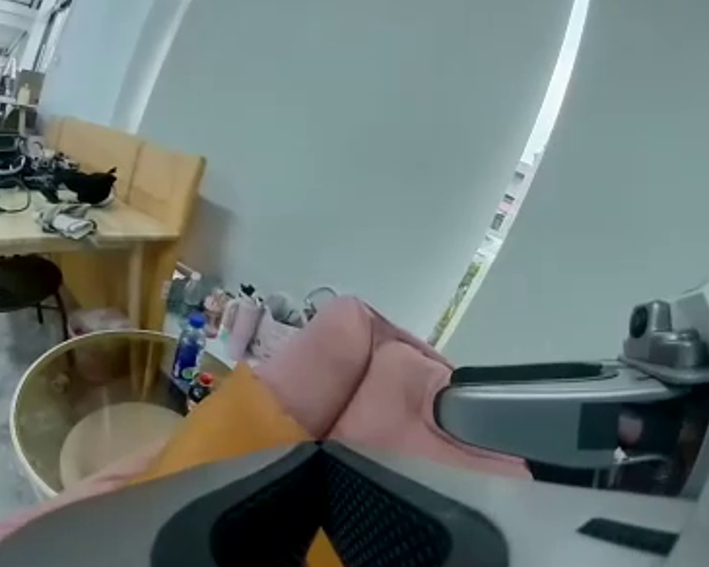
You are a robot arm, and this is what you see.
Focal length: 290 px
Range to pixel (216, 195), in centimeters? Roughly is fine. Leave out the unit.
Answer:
110
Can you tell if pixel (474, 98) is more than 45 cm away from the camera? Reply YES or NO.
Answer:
YES
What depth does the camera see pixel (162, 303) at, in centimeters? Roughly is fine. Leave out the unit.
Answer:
95
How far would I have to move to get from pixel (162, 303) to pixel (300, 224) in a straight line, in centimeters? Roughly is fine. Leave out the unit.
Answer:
60
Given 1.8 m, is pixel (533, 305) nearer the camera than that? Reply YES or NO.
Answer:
YES
